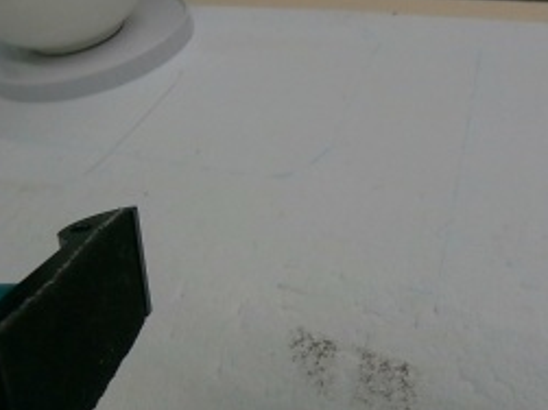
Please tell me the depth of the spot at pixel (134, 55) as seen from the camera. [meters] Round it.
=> 0.36 m
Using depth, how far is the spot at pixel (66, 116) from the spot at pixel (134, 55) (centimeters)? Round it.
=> 7 cm
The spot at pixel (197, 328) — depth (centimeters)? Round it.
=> 20 cm
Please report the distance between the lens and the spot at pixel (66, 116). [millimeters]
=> 336 mm
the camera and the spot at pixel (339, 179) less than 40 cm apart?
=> yes
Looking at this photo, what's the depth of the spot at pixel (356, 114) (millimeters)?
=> 285 mm
